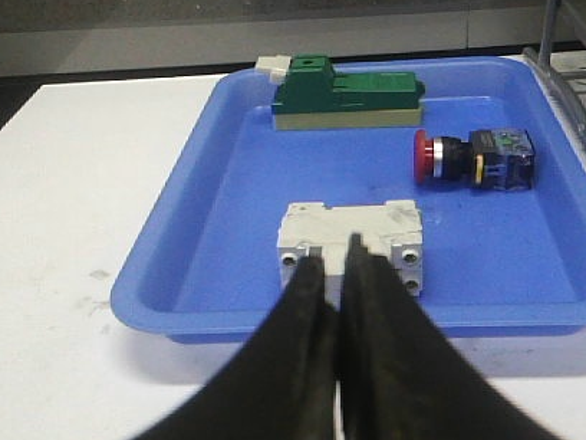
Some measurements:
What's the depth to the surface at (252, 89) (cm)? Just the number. 59.7
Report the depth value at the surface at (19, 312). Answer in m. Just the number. 0.414
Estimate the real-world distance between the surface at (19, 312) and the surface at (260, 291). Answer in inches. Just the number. 5.3
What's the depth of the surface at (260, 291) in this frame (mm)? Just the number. 401
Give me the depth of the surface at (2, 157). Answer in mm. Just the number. 584
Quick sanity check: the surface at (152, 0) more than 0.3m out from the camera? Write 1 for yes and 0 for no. 1
